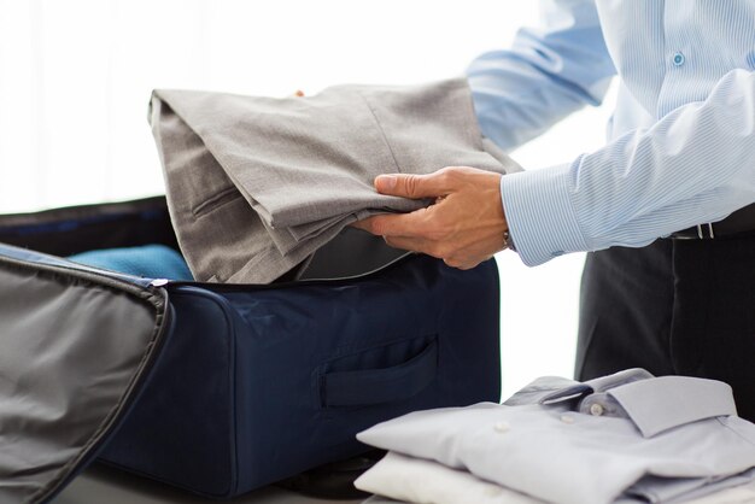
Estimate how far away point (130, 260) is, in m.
1.753
